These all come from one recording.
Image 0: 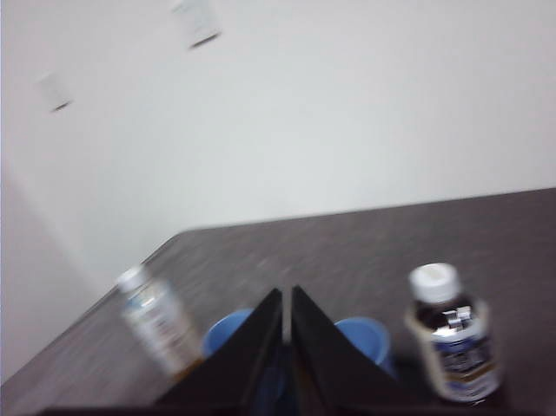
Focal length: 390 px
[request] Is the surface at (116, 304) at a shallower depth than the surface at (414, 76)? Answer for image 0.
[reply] no
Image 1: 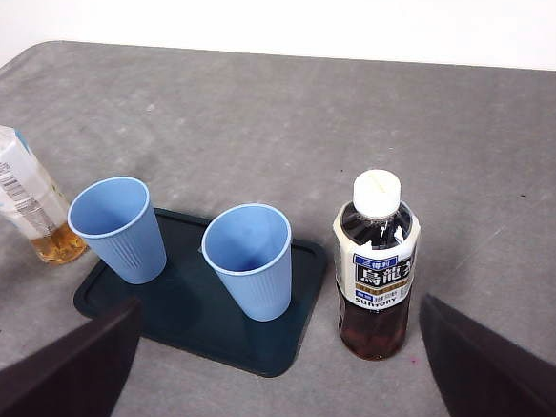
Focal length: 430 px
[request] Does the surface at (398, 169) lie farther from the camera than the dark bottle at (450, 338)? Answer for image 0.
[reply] yes
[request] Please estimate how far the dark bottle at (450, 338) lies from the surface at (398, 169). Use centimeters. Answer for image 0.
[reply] Looks like 56.6 cm.
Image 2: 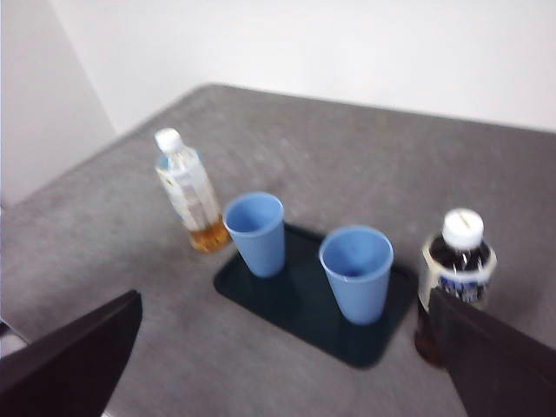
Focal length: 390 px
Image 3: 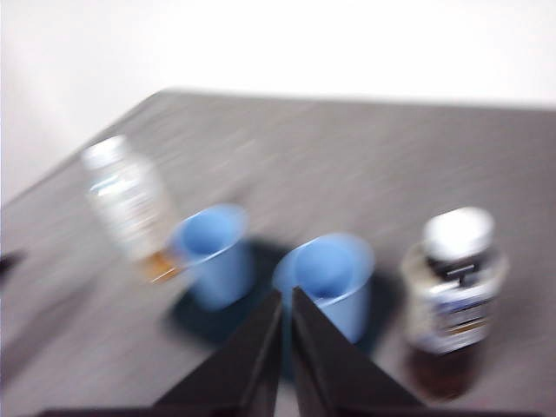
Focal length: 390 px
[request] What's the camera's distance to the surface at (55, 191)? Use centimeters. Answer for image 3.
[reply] 81.3 cm.
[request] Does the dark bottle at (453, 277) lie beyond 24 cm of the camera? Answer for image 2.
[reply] yes
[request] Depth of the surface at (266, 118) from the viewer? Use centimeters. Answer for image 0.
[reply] It's 88.8 cm away.
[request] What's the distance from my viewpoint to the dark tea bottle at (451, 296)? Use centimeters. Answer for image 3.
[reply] Around 27.6 cm.
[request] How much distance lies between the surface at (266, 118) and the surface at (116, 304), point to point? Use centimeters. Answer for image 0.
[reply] Best guess: 55.6 cm.
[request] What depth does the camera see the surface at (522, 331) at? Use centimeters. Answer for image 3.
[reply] Estimated at 41.1 cm.
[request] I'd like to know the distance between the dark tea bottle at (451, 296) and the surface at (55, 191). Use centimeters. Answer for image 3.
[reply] Somewhere around 80.4 cm.
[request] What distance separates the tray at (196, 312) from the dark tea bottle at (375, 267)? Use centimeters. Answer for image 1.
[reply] ~23.9 cm
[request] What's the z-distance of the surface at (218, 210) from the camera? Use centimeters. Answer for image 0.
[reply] I'd say 109.2 cm.
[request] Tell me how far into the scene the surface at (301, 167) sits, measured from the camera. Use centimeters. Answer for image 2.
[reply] 77.4 cm or so.
